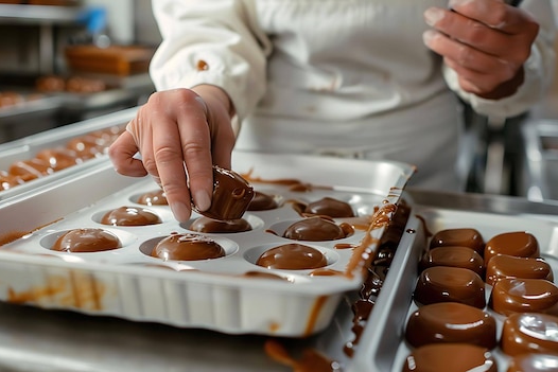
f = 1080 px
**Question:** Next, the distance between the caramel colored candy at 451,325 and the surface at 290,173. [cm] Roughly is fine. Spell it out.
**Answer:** Thirty-two centimetres

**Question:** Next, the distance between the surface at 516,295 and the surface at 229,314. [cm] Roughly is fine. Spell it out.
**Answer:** Twenty centimetres

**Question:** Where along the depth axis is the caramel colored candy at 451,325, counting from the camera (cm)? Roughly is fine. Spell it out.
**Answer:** Sixty-four centimetres

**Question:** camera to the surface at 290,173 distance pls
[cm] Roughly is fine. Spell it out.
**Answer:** Ninety-four centimetres

